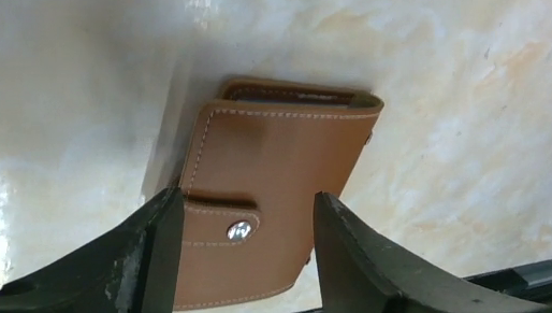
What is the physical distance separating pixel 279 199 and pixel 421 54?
0.08 metres

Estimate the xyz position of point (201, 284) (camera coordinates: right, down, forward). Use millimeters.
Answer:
(-31, 53, 194)

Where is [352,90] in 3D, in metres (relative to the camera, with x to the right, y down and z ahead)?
(0.030, -0.026, 0.189)

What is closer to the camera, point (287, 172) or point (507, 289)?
point (287, 172)

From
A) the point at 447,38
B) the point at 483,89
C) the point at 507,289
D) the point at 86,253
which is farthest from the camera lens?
the point at 507,289

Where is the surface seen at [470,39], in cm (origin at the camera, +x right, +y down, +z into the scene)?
(8.3, -5.0, 20.2)

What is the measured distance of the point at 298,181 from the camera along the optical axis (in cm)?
18.2

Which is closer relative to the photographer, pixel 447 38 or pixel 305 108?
pixel 305 108

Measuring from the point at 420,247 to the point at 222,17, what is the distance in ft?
0.73

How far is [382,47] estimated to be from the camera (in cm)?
18.1

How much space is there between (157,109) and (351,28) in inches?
2.96

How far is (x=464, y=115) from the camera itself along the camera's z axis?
236 millimetres

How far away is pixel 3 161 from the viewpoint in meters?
0.14

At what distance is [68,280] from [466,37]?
18.4cm

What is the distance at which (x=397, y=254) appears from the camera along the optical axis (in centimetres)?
9.4

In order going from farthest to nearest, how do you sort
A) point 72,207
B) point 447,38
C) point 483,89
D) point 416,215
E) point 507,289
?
point 507,289 > point 416,215 > point 483,89 > point 447,38 > point 72,207

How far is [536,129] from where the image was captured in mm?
278

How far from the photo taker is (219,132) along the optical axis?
0.15 meters

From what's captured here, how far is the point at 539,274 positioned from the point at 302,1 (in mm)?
434

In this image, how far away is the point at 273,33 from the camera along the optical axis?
15.4 cm

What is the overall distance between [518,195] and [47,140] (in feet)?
0.98

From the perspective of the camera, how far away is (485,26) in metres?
0.20

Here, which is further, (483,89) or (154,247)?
(483,89)
